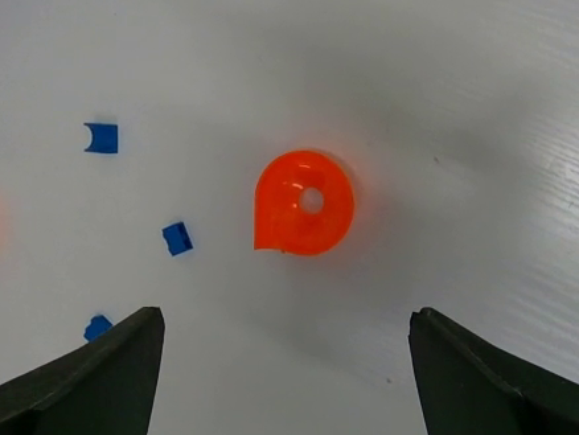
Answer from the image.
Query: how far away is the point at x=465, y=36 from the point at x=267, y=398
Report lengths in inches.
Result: about 7.9 in
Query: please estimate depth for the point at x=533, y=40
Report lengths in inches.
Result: about 8.2 in
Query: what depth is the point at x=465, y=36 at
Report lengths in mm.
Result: about 217 mm
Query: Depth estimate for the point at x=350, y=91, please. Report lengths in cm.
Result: about 23.8 cm
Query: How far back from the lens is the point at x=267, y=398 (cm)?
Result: about 27.5 cm
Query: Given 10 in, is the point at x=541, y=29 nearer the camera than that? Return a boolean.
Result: true
